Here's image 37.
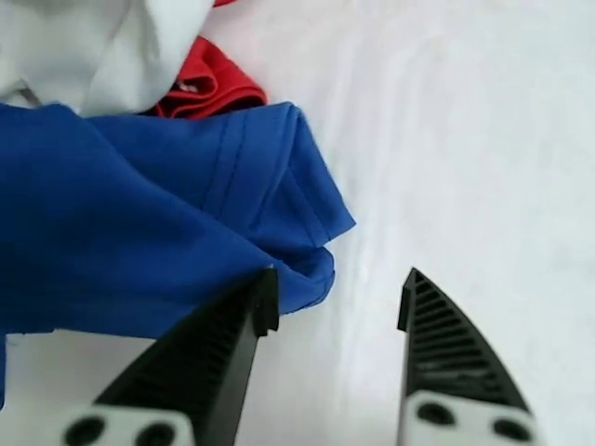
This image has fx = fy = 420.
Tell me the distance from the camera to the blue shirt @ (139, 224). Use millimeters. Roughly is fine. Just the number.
111
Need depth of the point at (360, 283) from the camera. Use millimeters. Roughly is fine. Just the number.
172
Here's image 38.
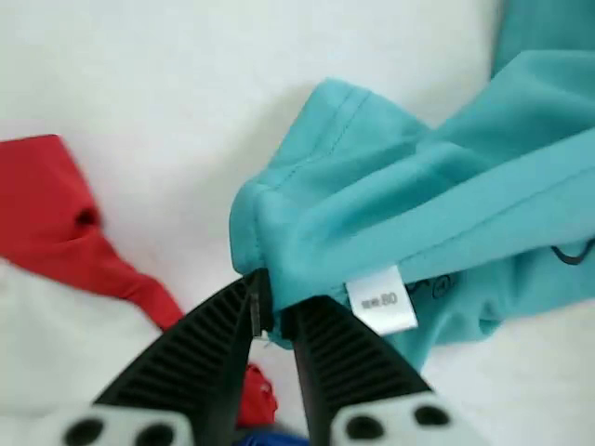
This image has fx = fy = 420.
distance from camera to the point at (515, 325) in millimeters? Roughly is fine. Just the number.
211
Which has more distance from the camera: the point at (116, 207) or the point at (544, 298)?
point at (116, 207)
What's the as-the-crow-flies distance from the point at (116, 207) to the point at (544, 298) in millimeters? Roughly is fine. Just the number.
222
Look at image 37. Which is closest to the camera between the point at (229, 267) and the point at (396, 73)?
point at (229, 267)
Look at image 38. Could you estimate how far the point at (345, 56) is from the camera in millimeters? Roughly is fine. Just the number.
199
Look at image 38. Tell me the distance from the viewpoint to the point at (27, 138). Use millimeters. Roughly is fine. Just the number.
215
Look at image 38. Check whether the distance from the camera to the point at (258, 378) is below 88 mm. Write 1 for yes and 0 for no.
0
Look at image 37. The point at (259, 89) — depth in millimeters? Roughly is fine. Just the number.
145
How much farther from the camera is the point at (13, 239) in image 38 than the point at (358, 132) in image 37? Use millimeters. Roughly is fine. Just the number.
47
